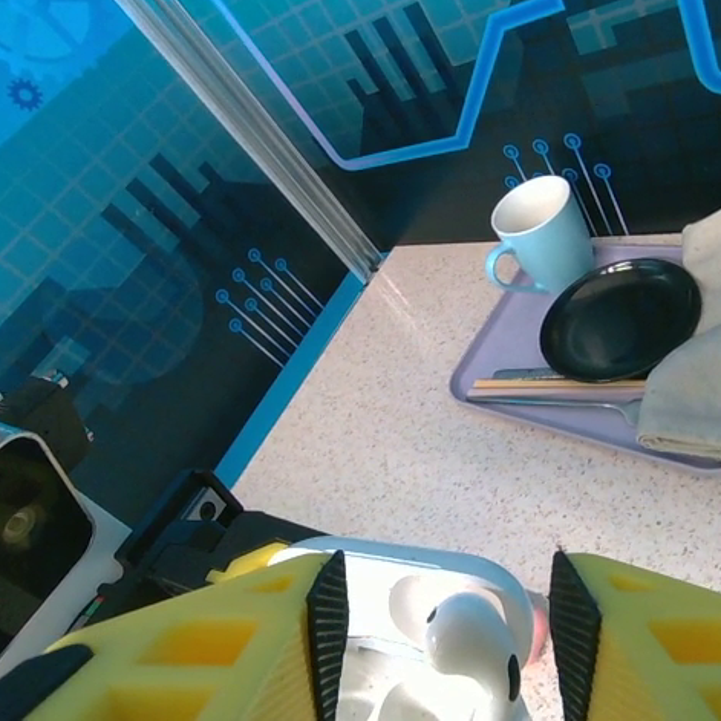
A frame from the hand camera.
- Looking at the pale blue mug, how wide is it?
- Approximately 9.7 cm.
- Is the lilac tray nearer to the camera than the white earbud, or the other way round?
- Should be the white earbud.
